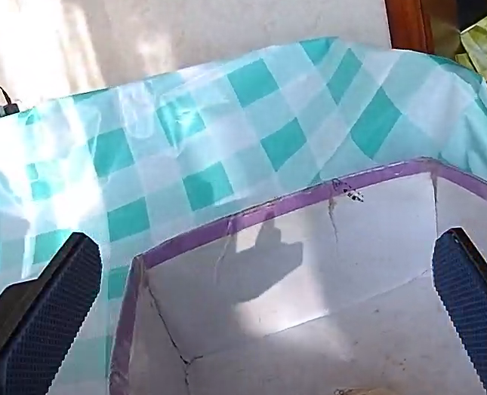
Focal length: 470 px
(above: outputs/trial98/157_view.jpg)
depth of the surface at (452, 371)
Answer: Around 29.9 centimeters
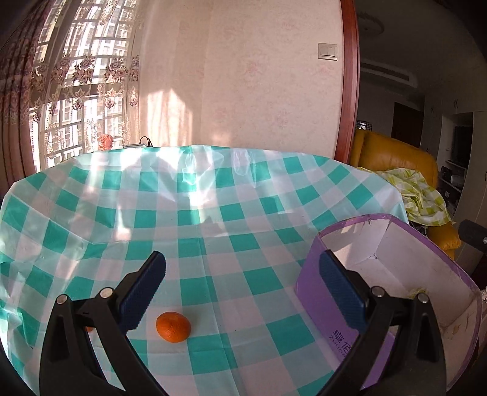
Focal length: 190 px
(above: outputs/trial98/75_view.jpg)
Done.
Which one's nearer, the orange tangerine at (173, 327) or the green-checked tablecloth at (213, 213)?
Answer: The orange tangerine
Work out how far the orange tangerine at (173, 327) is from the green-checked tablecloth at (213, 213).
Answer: Around 33.1 centimeters
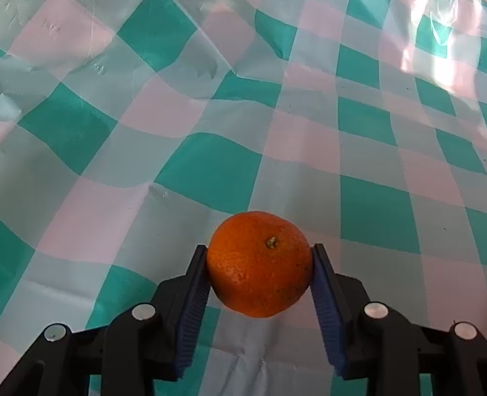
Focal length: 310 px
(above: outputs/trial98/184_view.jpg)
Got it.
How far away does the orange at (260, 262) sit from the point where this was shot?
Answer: Around 10.2 centimeters
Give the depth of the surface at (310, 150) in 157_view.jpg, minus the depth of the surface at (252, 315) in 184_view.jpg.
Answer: 42.3 centimeters
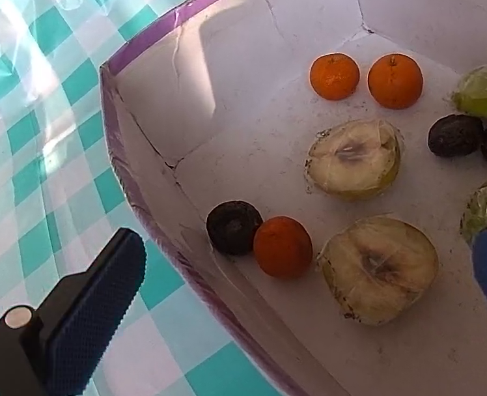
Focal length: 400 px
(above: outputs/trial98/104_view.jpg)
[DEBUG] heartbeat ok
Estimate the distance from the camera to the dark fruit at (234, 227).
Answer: Around 26.6 centimeters
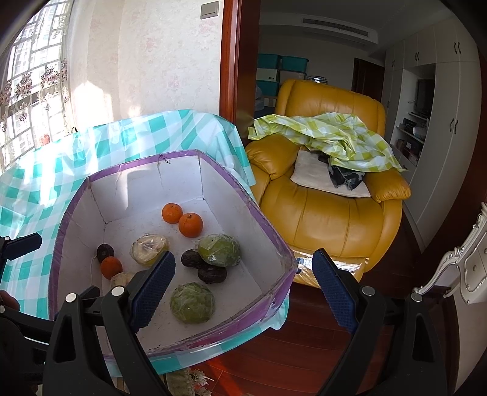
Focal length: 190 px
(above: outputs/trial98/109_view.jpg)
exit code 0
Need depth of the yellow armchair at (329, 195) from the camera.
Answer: Around 83.8 centimeters
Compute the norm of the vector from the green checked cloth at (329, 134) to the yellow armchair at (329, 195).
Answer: Around 34.7 centimeters
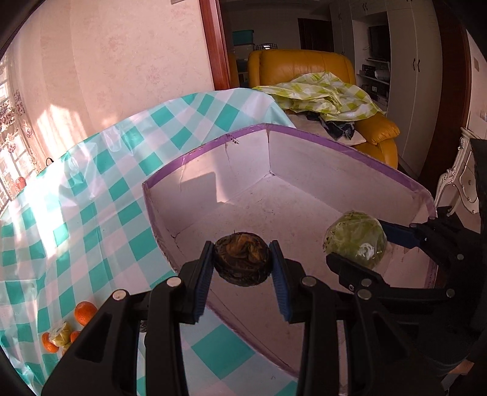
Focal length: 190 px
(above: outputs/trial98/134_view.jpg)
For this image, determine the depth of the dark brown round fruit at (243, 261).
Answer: Around 10.3 centimeters
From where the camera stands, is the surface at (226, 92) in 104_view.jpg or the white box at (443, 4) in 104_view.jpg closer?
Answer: The white box at (443, 4) in 104_view.jpg
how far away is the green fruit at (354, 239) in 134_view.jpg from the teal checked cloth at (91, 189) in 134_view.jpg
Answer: Around 59.6 centimeters
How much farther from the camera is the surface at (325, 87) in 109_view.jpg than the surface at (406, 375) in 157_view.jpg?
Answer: 75.9 centimeters
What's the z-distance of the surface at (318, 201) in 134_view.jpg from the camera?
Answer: Around 32.1 centimeters
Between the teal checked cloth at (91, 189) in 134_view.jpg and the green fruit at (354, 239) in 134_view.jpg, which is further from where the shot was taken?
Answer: The teal checked cloth
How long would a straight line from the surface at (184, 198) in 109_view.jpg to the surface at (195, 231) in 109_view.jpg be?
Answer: Around 11.5 centimeters
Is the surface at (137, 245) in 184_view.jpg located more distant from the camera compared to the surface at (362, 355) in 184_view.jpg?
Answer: Yes
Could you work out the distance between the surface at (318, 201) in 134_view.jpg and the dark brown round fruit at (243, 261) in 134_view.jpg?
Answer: Around 25.9 centimeters
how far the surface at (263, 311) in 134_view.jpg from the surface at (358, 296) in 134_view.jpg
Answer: Around 16.6 centimeters
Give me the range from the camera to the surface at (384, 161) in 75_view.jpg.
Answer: Around 105.2 centimeters
